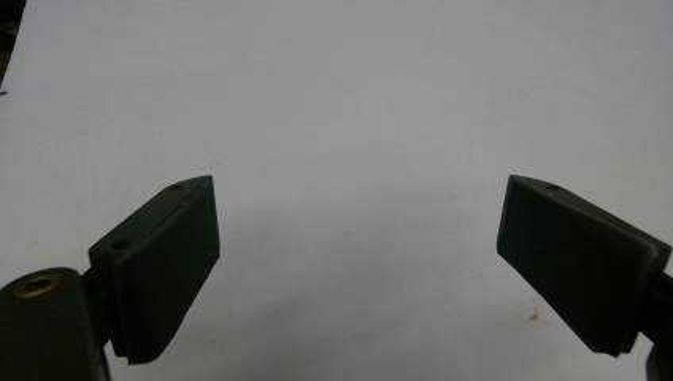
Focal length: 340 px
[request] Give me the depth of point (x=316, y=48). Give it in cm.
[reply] 20.4
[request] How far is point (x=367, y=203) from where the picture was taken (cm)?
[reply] 14.6
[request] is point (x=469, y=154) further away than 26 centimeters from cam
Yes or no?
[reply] no
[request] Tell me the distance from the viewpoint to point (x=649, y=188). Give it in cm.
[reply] 16.9
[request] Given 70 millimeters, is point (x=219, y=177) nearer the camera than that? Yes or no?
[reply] no
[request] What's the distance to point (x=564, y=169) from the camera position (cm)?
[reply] 17.0
